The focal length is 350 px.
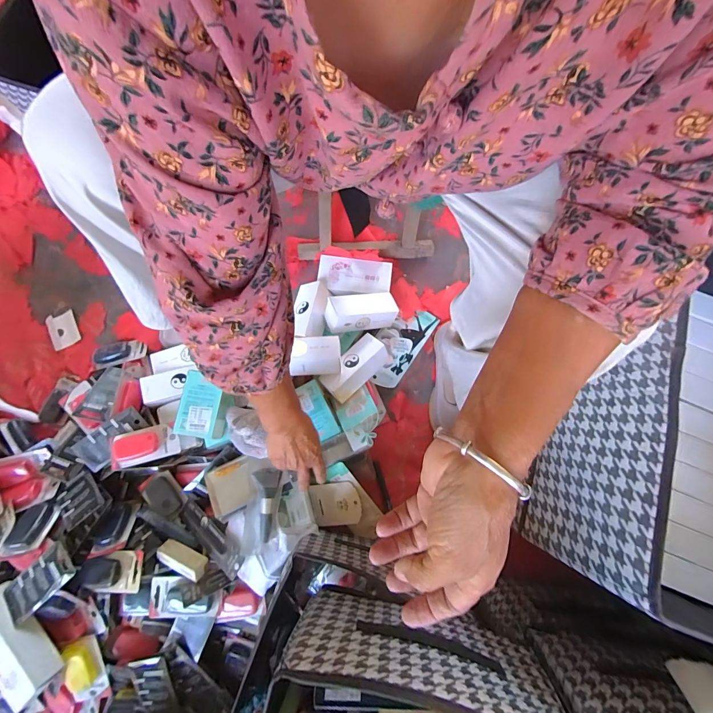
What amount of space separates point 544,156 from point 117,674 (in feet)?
2.75

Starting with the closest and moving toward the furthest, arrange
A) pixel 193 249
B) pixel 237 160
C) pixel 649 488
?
pixel 237 160, pixel 193 249, pixel 649 488

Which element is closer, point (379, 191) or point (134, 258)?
point (379, 191)

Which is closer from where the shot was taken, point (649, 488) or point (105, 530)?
point (649, 488)

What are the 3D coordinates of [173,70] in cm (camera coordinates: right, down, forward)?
(-7.8, -12.1, 14.6)

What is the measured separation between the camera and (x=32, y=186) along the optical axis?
764 mm

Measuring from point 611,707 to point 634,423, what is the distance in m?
0.29

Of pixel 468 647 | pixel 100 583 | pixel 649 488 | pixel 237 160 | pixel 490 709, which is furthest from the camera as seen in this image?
pixel 100 583

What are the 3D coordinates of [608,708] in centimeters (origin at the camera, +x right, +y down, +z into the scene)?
(25.8, 36.0, 35.4)

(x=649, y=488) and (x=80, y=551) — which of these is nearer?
(x=649, y=488)

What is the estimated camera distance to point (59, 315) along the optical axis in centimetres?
70.8

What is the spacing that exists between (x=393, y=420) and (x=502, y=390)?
0.48 metres

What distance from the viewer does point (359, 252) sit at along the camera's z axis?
2.308 ft

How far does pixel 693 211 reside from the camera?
18.8cm

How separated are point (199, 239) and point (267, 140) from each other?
8.0cm

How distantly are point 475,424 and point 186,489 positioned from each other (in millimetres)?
557

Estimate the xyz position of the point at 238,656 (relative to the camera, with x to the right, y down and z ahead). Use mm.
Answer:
(-188, 480, 554)

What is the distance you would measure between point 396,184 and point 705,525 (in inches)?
25.15

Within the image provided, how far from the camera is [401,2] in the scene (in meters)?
0.15

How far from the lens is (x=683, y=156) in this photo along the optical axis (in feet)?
0.59

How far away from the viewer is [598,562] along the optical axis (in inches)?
14.18

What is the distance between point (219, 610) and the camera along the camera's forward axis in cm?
53.3

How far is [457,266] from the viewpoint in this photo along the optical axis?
750 mm
